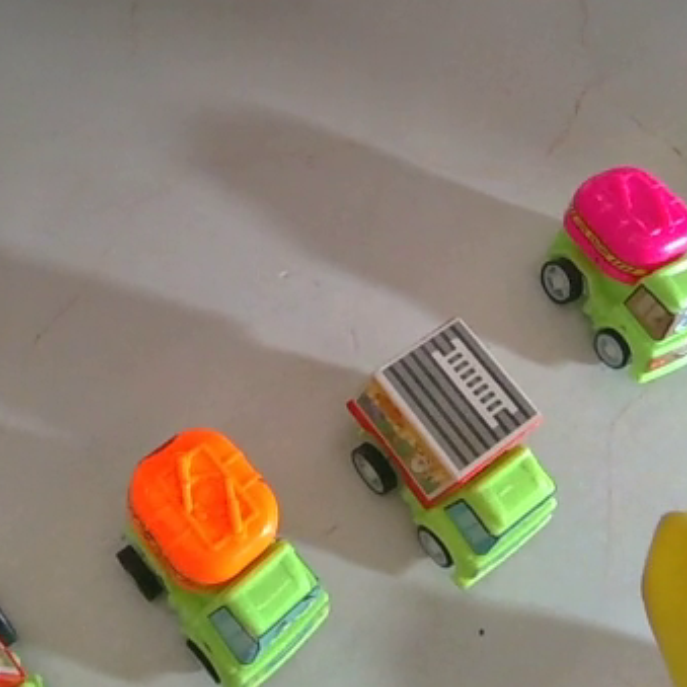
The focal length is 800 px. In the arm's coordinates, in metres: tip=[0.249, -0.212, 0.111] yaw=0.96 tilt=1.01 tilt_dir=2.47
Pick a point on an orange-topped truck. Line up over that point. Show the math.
Orange-topped truck: pixel (205, 546)
Where the gripper would land: (211, 637)
Gap right in the picture: about -0.002 m
Gap up in the picture: about 0.015 m
Picture right, in the arm's axes = (cos(yaw), sin(yaw)) = (cos(0.96), sin(0.96)) = (0.574, 0.819)
Picture up, in the arm's axes = (-sin(yaw), cos(yaw)) = (-0.819, 0.574)
Move = gap right * picture right + gap up * picture up = -0.002 * (0.574, 0.819) + 0.015 * (-0.819, 0.574) = (-0.013, 0.007) m
New position = tip + move = (0.249, -0.212) + (-0.013, 0.007) = (0.236, -0.205) m
Distance to move = sqrt((-0.013)^2 + 0.007^2) = 0.015 m
Lined up before the move (within 0.02 m)? 0.015 < 0.02, so yes
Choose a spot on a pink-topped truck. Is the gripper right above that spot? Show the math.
Pink-topped truck: pixel (625, 256)
Where the gripper would land: (211, 637)
Gap right in the picture: about 0.104 m
Gap up in the picture: about 0.087 m
Picture right, in the arm's axes = (cos(yaw), sin(yaw)) = (cos(0.96), sin(0.96)) = (0.574, 0.819)
Picture up, in the arm's axes = (-sin(yaw), cos(yaw)) = (-0.819, 0.574)
Move = gap right * picture right + gap up * picture up = 0.104 * (0.574, 0.819) + 0.087 * (-0.819, 0.574) = (-0.012, 0.135) m
New position = tip + move = (0.249, -0.212) + (-0.012, 0.135) = (0.237, -0.077) m
Distance to move = sqrt((-0.012)^2 + 0.135^2) = 0.136 m
Lined up (within 0.02 m)? 0.136 >= 0.02, so no
